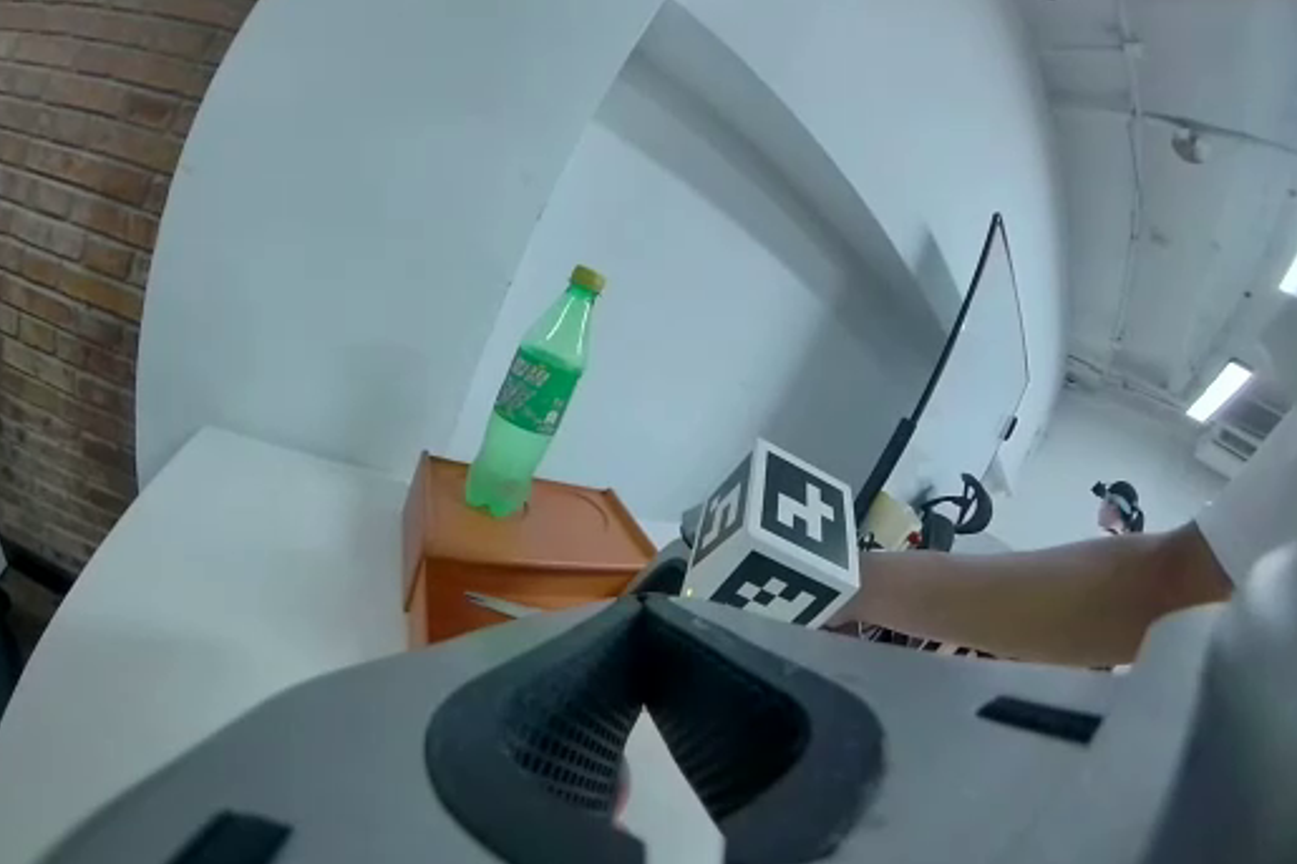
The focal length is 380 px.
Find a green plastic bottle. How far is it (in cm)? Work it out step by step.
Pixel: (552, 361)
Edges: (507, 377), (567, 403)
Size in pixels = sqrt((567 - 507)**2 + (403 - 377)**2) = 65 px
Physical size ~ 5.5 cm
Depth = focal length * physical size / size in pixels = 380 * 5.5 / 65 = 32.2 cm
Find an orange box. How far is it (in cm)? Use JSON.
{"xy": [572, 547], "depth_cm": 35.7}
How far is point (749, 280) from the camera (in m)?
0.757
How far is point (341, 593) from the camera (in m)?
0.246
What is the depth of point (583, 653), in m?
0.073
